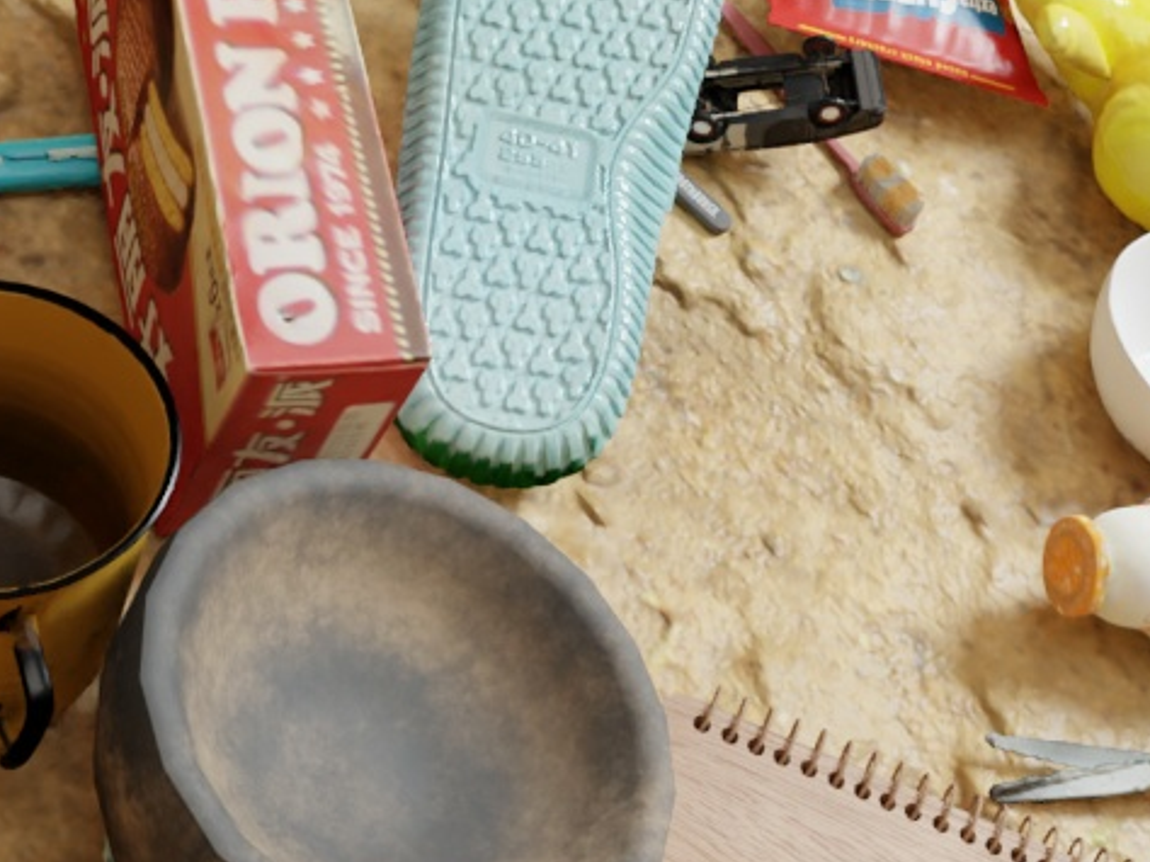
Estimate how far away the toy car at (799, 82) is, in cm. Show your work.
Opposite edges: (693, 113), (886, 97)
Real span ≈ 7.9 cm
Span in pixels = √((886 - 693)² + (113 - 97)²) = 194 px
Focal length ≈ 2230 px
Distance from the camera = focal length × real span / span in pixels = 2230 × 7.9 / 194 = 90.8 cm
